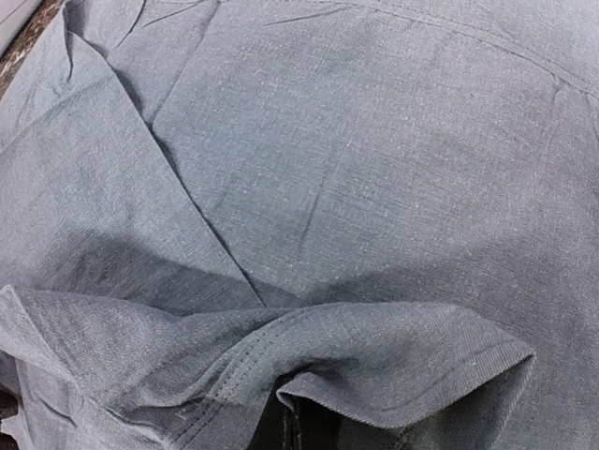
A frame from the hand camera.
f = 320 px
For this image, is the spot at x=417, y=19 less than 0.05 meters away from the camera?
No.
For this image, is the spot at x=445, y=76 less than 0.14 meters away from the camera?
Yes.
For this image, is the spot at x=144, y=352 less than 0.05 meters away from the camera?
No.
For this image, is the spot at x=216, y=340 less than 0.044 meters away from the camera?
No.
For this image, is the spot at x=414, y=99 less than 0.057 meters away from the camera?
No.
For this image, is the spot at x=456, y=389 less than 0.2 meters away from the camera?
Yes.
